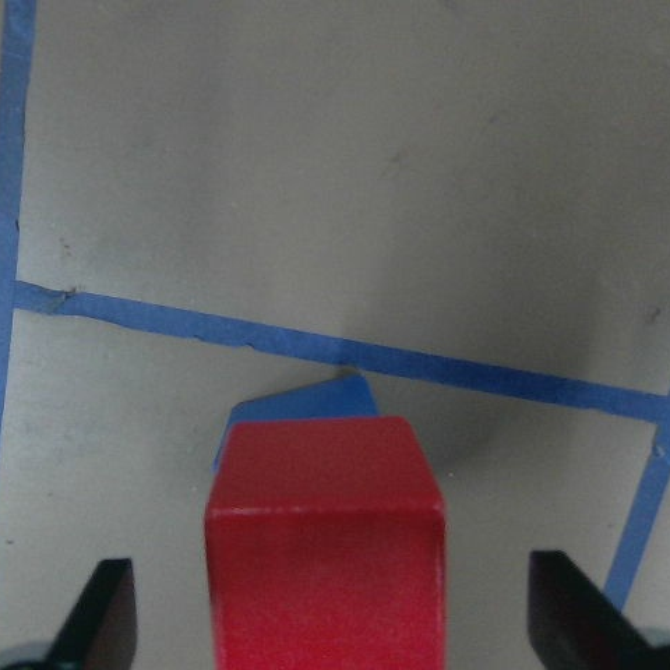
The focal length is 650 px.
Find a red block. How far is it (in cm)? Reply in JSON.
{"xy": [324, 515], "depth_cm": 12.8}
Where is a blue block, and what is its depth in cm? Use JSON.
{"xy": [346, 397], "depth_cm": 20.5}
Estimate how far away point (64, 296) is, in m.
0.221
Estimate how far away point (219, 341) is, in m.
0.223
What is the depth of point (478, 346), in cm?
22.0
